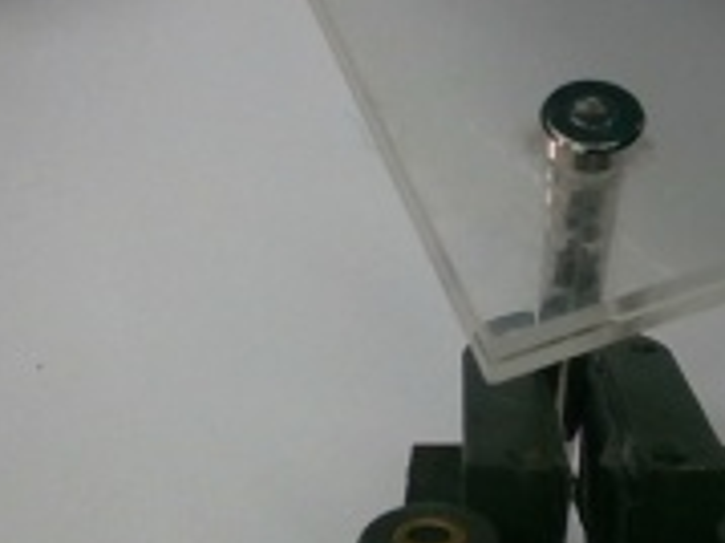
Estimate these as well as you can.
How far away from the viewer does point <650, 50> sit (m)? Looks like 0.167m.
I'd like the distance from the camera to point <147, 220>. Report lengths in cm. Its depth is about 18.5cm.
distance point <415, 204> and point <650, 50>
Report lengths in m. They're about 0.054m apart.
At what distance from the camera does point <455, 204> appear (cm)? About 16.4cm.
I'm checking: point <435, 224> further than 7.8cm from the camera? Yep.
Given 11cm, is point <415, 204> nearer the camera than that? Nope.
